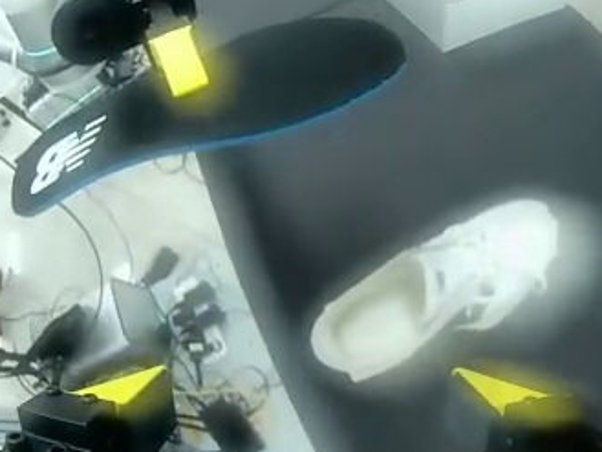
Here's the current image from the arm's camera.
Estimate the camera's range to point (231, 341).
43.7 in.

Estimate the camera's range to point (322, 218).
18.4 in.

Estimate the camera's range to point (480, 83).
18.7 in.

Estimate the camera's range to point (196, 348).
41.1 in.

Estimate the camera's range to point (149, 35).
7.5 in.

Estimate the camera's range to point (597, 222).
14.7 in.

